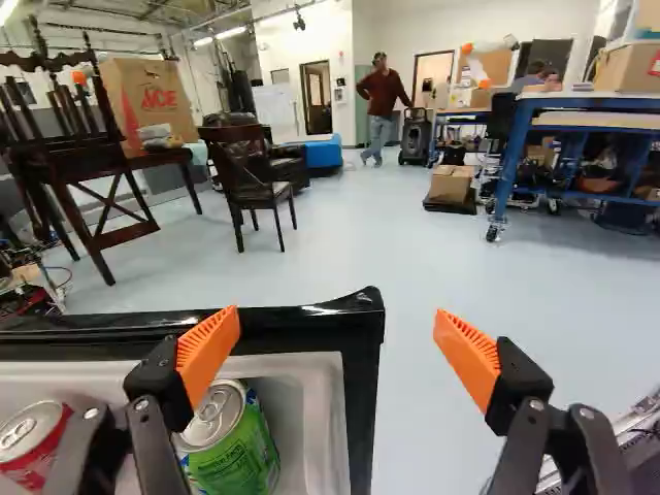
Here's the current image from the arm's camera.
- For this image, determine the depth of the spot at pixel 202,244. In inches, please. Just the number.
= 84.4
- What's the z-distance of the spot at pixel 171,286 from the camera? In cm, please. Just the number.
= 163.1
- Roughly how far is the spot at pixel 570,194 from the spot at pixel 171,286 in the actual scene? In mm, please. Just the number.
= 2814
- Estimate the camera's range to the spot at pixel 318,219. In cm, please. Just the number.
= 254.4
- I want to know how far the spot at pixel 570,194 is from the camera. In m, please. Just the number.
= 1.704
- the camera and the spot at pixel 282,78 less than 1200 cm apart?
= Yes
